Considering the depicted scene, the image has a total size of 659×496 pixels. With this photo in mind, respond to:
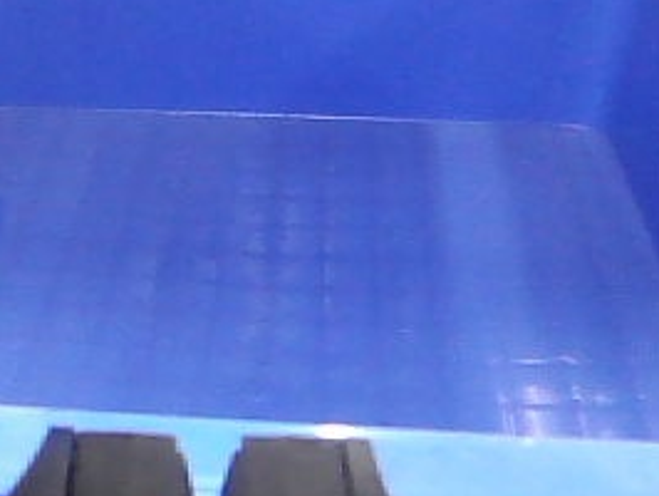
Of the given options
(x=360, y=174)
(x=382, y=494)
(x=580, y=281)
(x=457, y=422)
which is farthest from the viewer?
(x=360, y=174)

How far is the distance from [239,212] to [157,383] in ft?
0.378

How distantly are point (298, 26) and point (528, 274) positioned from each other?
6.31 inches

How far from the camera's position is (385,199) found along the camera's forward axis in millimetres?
515

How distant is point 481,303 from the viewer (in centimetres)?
45.5

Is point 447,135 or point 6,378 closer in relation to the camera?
point 6,378

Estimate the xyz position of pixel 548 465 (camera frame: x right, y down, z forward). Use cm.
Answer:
(2.7, 2.8, 16.1)

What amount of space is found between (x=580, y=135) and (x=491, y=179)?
60 mm

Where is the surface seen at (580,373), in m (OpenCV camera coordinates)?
(0.083, 0.042, 0.424)

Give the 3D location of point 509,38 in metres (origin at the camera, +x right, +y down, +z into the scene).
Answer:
(0.078, -0.092, 0.553)

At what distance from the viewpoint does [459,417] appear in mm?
401

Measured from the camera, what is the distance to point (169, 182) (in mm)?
523

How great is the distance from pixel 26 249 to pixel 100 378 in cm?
8.8

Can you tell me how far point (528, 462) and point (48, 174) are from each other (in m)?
0.398

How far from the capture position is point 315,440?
0.116 m

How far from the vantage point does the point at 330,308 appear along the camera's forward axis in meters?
0.450

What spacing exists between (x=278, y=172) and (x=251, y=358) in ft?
0.436

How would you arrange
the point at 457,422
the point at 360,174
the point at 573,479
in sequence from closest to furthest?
the point at 573,479, the point at 457,422, the point at 360,174

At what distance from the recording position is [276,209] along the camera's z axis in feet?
1.662

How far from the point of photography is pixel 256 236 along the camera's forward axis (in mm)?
487

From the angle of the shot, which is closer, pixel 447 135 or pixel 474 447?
pixel 474 447

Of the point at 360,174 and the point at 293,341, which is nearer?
the point at 293,341

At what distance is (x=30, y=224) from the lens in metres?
0.490
